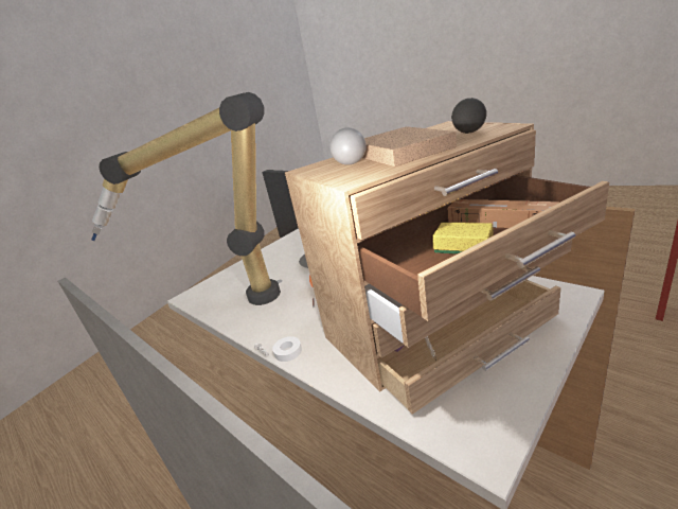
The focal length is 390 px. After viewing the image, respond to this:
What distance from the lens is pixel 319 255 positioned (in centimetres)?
76.7

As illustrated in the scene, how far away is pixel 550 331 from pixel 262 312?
724 millimetres

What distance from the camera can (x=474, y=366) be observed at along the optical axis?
0.746m

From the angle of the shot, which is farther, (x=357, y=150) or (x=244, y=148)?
(x=244, y=148)

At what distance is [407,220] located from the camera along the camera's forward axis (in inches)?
25.39

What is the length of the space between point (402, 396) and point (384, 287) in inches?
9.14

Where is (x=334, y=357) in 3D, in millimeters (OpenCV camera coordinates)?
(-11, 234, 874)

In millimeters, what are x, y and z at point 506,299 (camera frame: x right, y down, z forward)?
(407, 109, 934)

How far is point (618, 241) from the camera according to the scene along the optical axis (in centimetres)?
104.1

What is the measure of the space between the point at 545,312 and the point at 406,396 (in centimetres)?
37.2

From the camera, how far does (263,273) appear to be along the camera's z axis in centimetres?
111.6

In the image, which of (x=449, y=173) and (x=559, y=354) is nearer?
(x=449, y=173)

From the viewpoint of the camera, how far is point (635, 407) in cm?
163.4

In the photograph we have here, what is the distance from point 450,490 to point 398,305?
3.770 ft

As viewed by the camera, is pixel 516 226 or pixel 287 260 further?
pixel 287 260

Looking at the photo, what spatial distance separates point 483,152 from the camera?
0.688 metres

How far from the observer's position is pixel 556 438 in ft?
4.861
